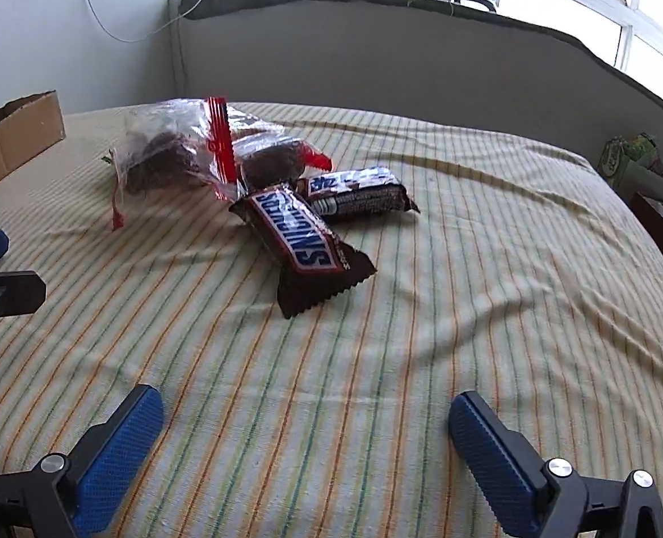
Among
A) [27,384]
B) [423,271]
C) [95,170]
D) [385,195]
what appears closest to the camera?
[27,384]

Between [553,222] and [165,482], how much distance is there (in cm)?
27.4

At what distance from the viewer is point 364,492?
8.6 cm

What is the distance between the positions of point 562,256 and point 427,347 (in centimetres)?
12.8

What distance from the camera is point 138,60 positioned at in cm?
59.2

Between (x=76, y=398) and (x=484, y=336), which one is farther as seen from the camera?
(x=484, y=336)

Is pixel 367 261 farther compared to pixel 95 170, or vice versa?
pixel 95 170

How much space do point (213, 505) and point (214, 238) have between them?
126 millimetres

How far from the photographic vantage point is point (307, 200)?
0.181 m

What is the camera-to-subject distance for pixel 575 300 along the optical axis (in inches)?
6.12

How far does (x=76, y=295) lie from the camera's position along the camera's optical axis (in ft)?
0.431

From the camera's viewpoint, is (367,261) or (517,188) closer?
(367,261)

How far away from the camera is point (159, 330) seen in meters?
0.123

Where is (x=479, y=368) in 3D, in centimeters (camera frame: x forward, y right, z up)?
(12.2, 5.8, -3.7)

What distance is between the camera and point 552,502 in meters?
0.052

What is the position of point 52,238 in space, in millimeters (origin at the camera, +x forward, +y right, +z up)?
(162, -167, 22)

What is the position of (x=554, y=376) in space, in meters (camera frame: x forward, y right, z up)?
(0.120, 0.095, -0.043)

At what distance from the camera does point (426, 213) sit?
207 mm

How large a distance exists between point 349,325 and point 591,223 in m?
0.234

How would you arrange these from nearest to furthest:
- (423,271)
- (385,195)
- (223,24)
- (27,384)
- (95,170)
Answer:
(27,384) → (423,271) → (385,195) → (95,170) → (223,24)

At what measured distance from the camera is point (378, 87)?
2.249 ft

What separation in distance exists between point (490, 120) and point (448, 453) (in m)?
0.773

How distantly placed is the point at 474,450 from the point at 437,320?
6.1 cm
